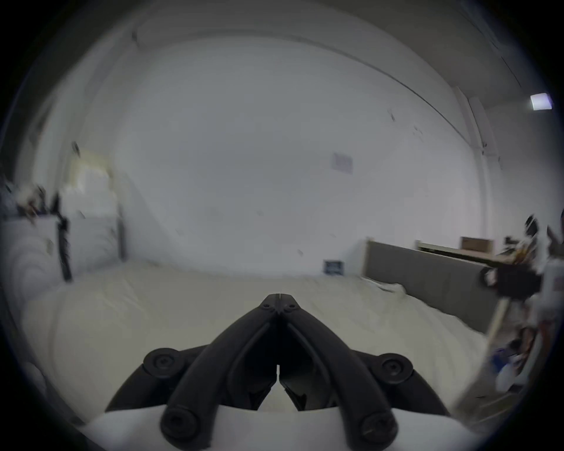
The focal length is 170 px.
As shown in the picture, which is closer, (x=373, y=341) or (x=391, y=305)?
(x=373, y=341)

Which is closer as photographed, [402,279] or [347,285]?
[402,279]

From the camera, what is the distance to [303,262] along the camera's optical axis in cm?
133.1

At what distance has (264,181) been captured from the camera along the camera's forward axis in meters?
1.253

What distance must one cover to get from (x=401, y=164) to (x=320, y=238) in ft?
4.298

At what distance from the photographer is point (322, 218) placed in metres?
1.345

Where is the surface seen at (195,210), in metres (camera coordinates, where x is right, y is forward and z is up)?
(-0.677, 1.180, 0.123)

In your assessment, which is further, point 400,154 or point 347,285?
point 400,154

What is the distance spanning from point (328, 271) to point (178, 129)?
1.799 meters

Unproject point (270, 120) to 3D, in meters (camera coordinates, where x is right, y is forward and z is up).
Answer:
(-0.101, 1.222, 0.894)

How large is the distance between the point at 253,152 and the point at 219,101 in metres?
0.619

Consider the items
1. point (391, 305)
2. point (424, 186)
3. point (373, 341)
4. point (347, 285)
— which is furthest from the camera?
point (424, 186)

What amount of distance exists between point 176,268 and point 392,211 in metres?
2.003

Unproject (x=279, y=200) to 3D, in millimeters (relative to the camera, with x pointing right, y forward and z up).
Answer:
(-22, 1280, 202)

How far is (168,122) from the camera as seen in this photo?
3.500 feet

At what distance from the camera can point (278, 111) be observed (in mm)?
1228

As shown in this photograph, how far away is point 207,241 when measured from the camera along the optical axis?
120.5 cm

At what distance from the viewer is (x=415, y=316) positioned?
1.813 ft

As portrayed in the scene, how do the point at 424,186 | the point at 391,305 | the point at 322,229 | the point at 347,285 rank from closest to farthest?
1. the point at 391,305
2. the point at 347,285
3. the point at 322,229
4. the point at 424,186

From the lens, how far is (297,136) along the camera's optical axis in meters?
1.273

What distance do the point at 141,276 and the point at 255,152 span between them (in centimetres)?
120.5

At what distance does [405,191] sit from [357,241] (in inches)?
34.65

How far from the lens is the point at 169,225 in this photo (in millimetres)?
1151
